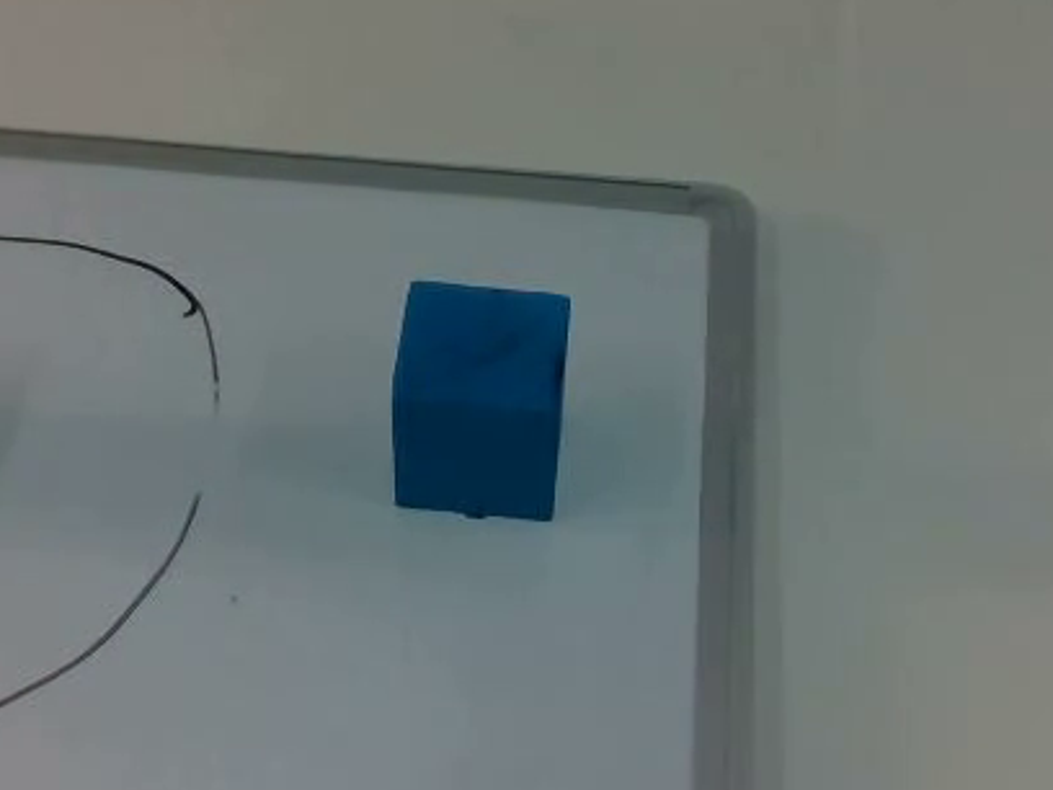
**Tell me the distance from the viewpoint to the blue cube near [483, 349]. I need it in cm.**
It's about 45.3 centimeters away.

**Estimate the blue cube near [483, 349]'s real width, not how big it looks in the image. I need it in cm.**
Somewhere near 4.8 centimeters.

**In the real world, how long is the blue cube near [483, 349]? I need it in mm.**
68 millimeters or so.

